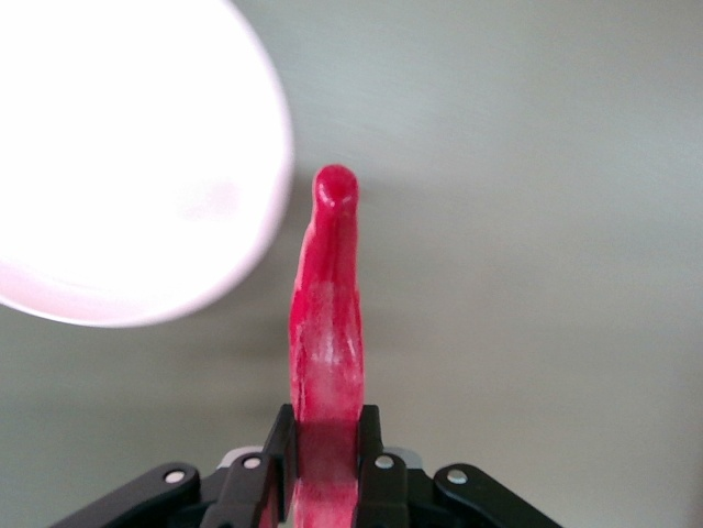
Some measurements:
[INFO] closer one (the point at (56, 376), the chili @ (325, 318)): chili @ (325, 318)
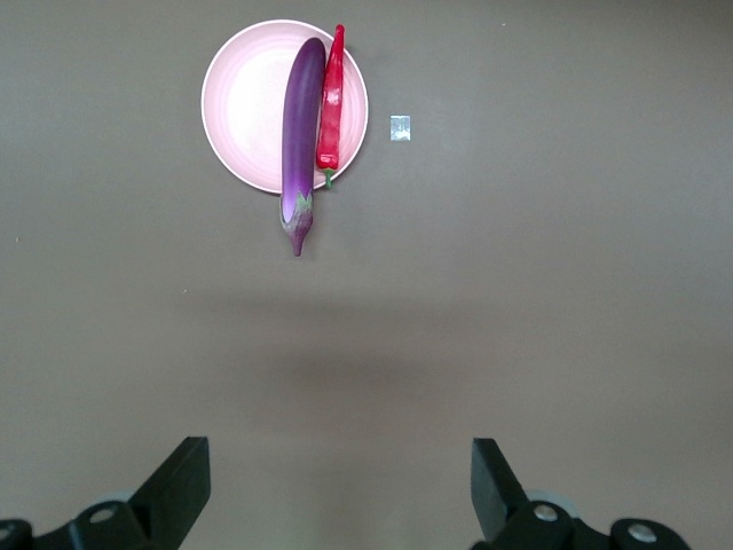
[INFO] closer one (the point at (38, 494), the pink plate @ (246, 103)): pink plate @ (246, 103)
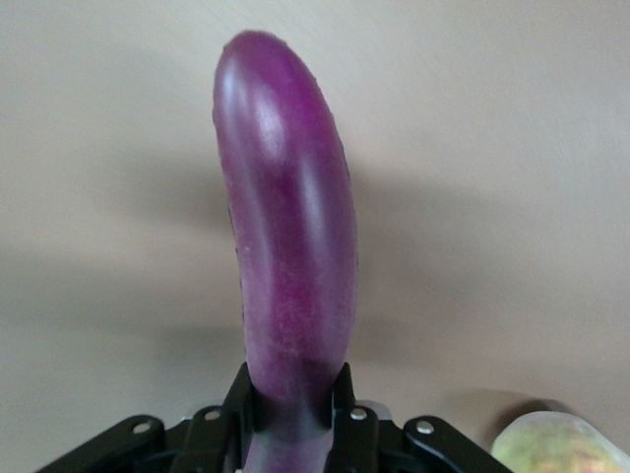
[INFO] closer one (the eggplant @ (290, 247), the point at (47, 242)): eggplant @ (290, 247)
